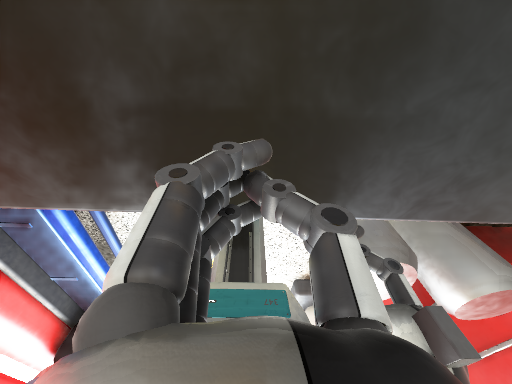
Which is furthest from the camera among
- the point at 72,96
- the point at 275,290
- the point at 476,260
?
the point at 476,260

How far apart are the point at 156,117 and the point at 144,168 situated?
0.09 meters

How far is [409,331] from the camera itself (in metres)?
0.14

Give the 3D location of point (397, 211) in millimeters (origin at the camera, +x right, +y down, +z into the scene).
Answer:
(289, 40, 390)

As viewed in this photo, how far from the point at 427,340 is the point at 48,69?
0.48 meters

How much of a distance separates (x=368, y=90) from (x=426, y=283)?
5.033ft

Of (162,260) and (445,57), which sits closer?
(162,260)

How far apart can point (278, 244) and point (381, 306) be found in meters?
1.74

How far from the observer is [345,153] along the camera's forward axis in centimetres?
31.5

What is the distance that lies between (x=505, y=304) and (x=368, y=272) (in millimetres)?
1707

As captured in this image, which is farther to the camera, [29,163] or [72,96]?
[29,163]

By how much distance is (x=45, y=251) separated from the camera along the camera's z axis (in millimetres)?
1226

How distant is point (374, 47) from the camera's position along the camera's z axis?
23.4 centimetres

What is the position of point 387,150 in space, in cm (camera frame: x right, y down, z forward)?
(21.5, -6.8, 31.3)

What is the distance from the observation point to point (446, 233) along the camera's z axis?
1.23 m

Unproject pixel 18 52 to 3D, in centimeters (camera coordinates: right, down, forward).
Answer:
(-28.7, -16.9, 23.1)

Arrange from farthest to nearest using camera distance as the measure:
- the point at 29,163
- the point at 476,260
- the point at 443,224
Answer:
the point at 443,224
the point at 476,260
the point at 29,163

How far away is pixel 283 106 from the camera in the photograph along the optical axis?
27.1 centimetres

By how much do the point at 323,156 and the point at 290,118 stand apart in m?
0.09

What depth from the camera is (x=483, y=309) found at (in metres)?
1.05

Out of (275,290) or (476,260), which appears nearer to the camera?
(275,290)

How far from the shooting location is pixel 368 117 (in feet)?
0.93

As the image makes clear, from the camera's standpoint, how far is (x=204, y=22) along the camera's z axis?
0.717 ft
